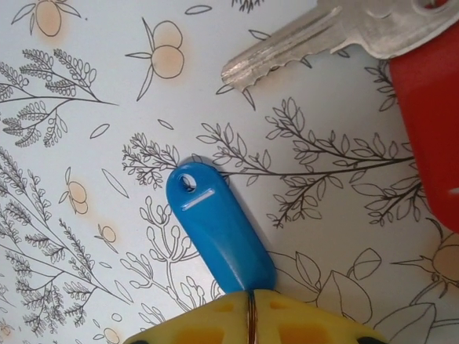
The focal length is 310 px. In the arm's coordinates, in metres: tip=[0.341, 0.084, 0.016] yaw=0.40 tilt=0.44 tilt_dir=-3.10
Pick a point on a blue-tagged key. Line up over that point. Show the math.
Blue-tagged key: pixel (220, 235)
Going straight down, the gripper lands at: (258, 294)
Error right in the image ≈ -0.010 m
Error up in the image ≈ 0.020 m
Image right, in the arm's axes = (cos(yaw), sin(yaw)) = (cos(0.40), sin(0.40)) = (0.921, 0.389)
Image up, in the arm's axes = (-sin(yaw), cos(yaw)) = (-0.389, 0.921)
Move = error right · image right + error up · image up = -0.010 · (0.921, 0.389) + 0.020 · (-0.389, 0.921) = (-0.017, 0.015) m
New position = tip + move = (0.341, 0.084) + (-0.017, 0.015) = (0.324, 0.099) m
Distance to move = √((-0.017)² + 0.015²) = 0.023 m
Lined up to begin with (within 0.02 m)? 0.023 ≥ 0.02, so no
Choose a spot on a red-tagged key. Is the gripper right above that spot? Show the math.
Red-tagged key: pixel (446, 133)
Going straight down, the gripper lands at: (258, 294)
Error right in the image ≈ 0.043 m
Error up in the image ≈ 0.053 m
Image right, in the arm's axes = (cos(yaw), sin(yaw)) = (cos(0.40), sin(0.40)) = (0.921, 0.389)
Image up, in the arm's axes = (-sin(yaw), cos(yaw)) = (-0.389, 0.921)
Move = error right · image right + error up · image up = 0.043 · (0.921, 0.389) + 0.053 · (-0.389, 0.921) = (0.019, 0.066) m
New position = tip + move = (0.341, 0.084) + (0.019, 0.066) = (0.360, 0.150) m
Distance to move = √(0.019² + 0.066²) = 0.069 m
Lined up (within 0.02 m)? 0.069 ≥ 0.02, so no
